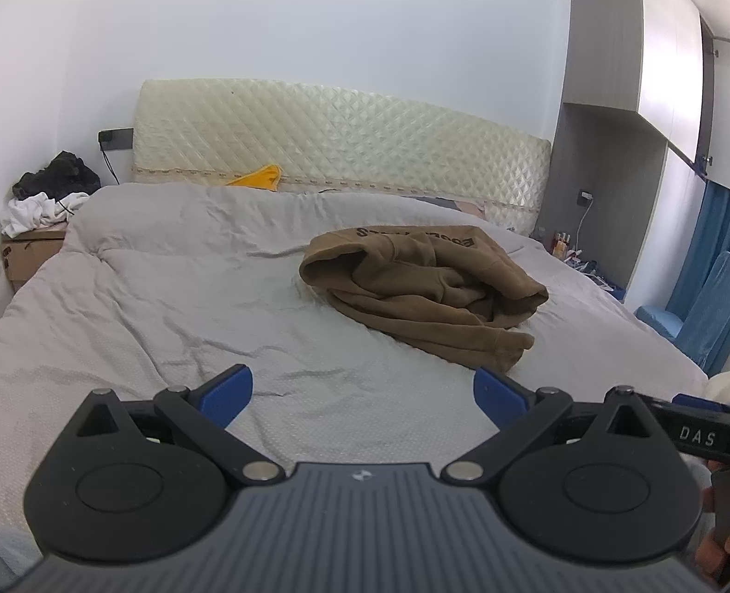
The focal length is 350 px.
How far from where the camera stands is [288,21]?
1045mm

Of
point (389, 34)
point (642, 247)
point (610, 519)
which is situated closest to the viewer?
point (610, 519)

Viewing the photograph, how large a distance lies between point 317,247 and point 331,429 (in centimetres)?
39.4

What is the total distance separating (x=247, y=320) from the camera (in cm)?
62.4

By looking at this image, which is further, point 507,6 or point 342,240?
point 507,6

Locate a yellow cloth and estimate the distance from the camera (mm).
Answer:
(261, 175), 1159 mm

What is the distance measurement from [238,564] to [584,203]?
220.5 cm

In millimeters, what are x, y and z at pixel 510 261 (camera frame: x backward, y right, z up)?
(-819, 366, 87)

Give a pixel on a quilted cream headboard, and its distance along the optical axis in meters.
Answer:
(337, 145), 1.254 meters

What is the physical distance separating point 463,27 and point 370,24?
1.485 feet

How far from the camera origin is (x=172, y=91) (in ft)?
3.306

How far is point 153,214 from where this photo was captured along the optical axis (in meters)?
0.852

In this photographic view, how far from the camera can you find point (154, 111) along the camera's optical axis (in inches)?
40.02

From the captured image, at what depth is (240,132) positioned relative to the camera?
1139mm

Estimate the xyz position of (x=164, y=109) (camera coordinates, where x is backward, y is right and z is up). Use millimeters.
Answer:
(-1026, -774, 715)

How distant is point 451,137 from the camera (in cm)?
135.2

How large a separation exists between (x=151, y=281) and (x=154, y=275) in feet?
0.088

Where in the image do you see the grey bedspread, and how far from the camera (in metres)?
(189, 311), 0.611 metres

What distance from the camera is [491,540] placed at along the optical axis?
0.043 metres

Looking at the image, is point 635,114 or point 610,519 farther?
point 635,114

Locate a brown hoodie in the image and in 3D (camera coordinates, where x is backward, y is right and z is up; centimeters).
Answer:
(425, 284), at (-66.9, 11.7, 2.4)
